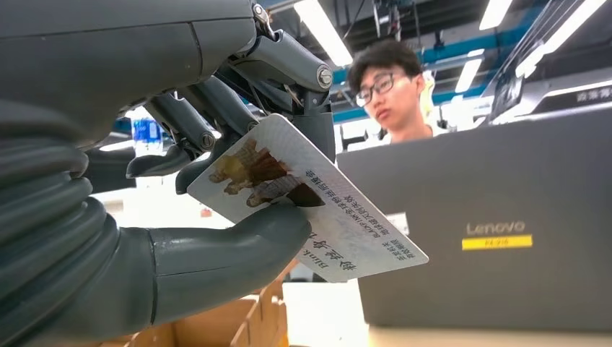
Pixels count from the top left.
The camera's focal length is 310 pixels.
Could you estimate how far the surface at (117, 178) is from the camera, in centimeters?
76.5 cm
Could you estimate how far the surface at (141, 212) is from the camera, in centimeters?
64.2 cm
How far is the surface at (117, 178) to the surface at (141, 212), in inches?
7.4 in
